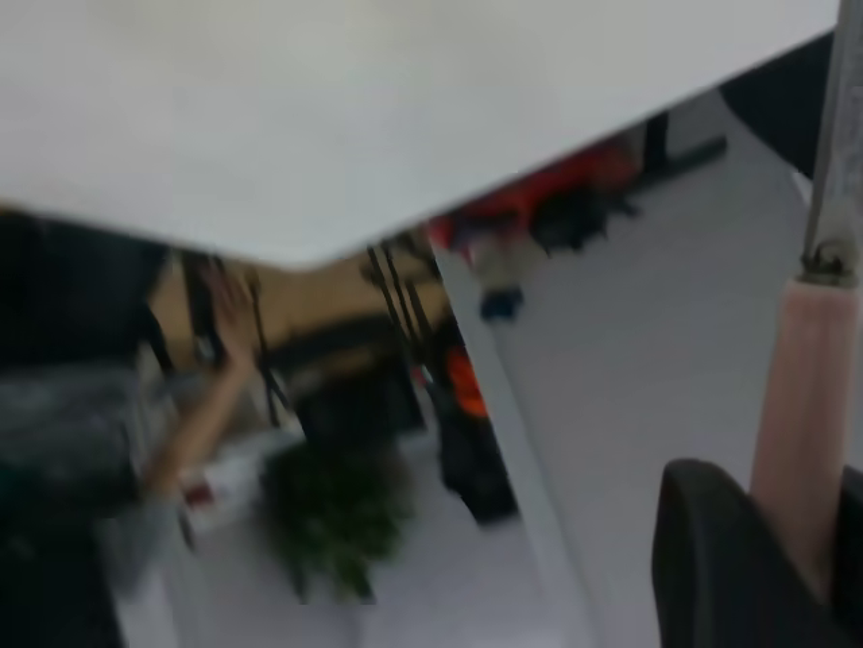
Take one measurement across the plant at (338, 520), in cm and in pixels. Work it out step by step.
True size: about 62.6 cm
Opposite edges: (276, 538), (402, 503)
Size in the image = sqrt((402 - 276)^2 + (538 - 503)^2) = 131 px
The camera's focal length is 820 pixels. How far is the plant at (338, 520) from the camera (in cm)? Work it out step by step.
Distance from the camera = focal length * true size / size in the image = 820 * 62.6 / 131 = 391.8 cm
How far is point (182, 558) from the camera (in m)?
1.713
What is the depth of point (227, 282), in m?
1.393
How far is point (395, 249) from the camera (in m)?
2.898
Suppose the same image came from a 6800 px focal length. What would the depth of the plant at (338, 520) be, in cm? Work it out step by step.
Distance from the camera = focal length * true size / size in the image = 6800 * 62.6 / 131 = 3249.5 cm
